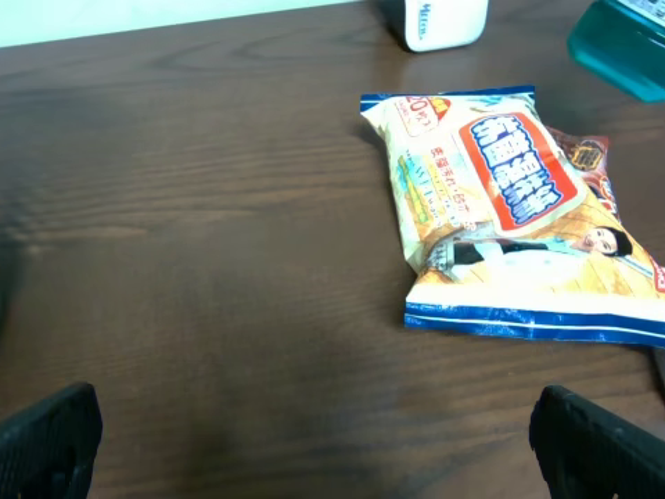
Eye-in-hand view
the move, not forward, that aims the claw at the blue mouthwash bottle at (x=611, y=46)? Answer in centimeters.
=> 15.3 cm to the right, 6.6 cm up
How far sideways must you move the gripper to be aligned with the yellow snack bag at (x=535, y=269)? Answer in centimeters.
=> 10.4 cm to the right
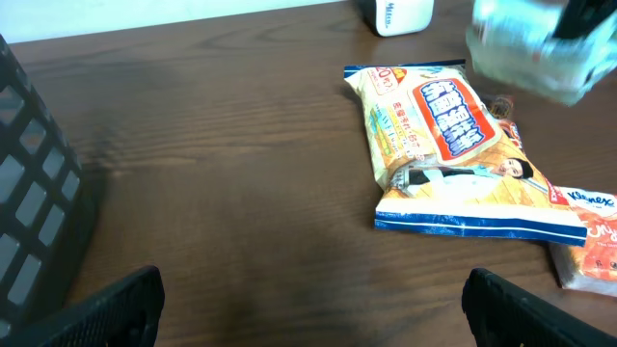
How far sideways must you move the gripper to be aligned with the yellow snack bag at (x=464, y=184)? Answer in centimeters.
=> 10.3 cm to the right
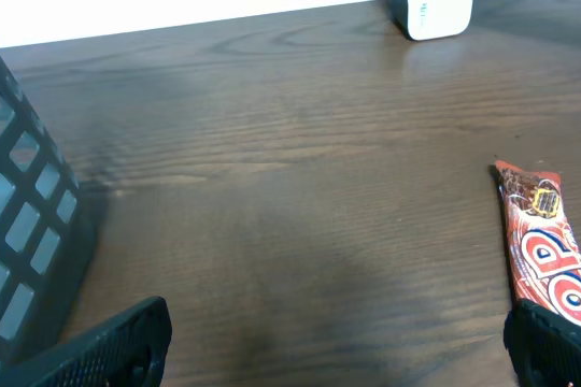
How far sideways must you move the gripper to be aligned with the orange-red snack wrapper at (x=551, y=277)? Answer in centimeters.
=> 13.5 cm to the right
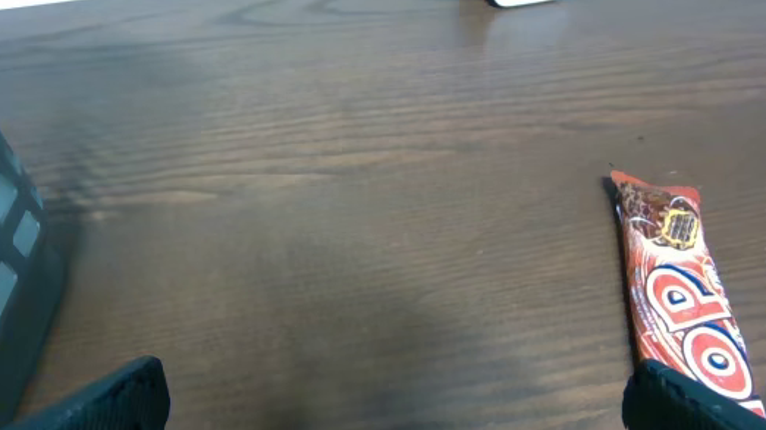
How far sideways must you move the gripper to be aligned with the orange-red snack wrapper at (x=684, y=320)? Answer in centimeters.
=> 13.6 cm to the right
